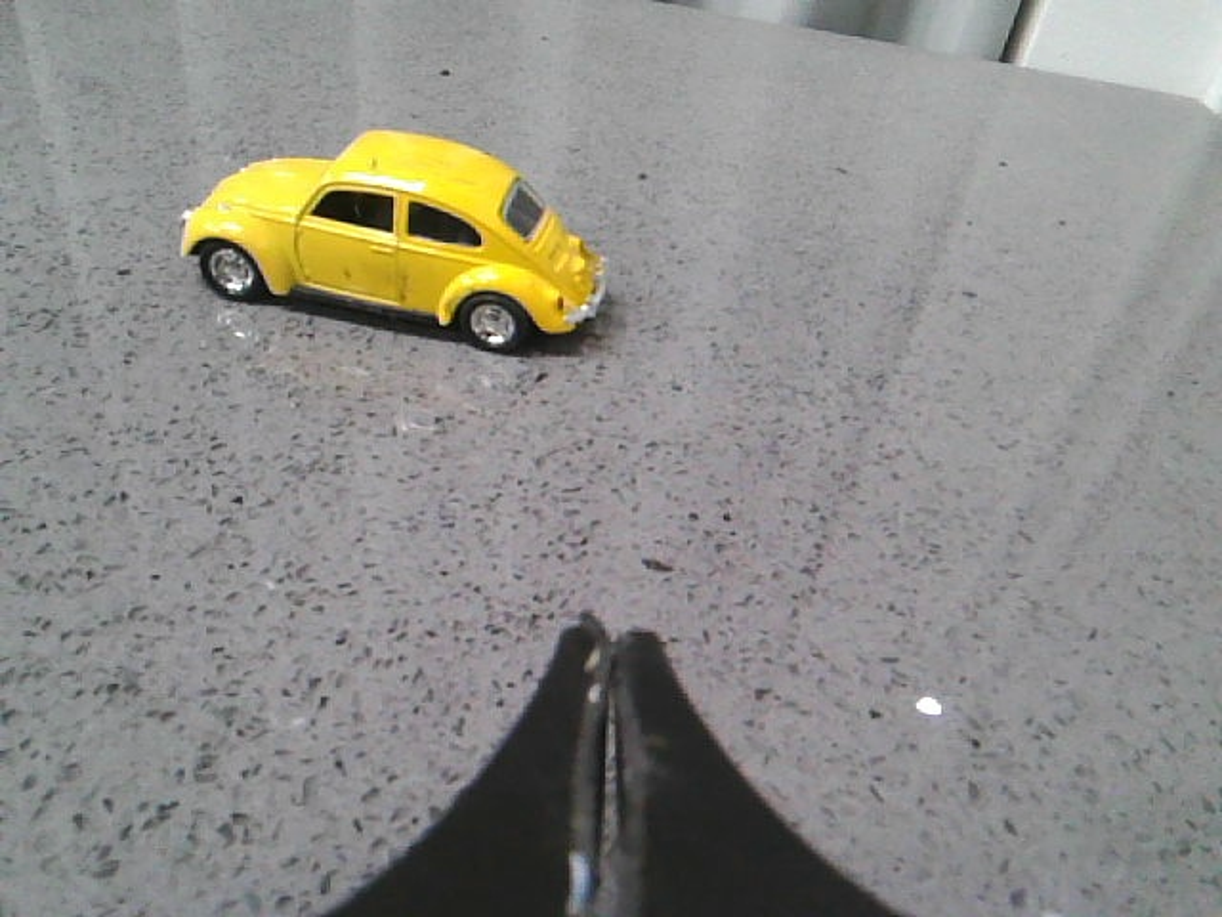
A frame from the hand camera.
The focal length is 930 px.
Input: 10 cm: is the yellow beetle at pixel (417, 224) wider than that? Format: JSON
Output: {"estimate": false}
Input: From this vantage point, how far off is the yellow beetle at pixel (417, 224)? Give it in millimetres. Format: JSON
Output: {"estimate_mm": 231}
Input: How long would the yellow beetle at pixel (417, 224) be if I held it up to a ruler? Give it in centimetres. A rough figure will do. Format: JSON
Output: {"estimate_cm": 10}
